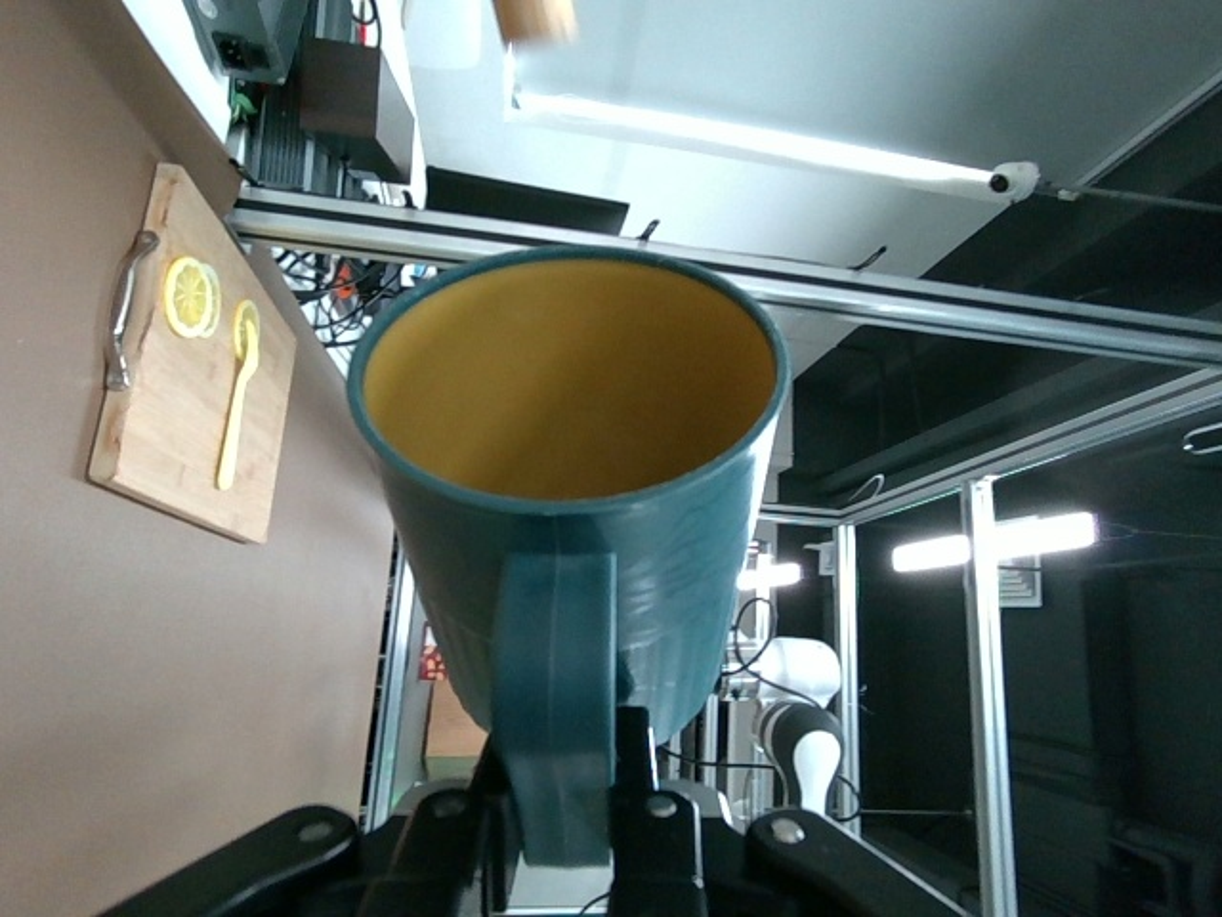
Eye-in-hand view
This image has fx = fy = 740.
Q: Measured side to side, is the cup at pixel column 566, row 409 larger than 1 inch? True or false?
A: True
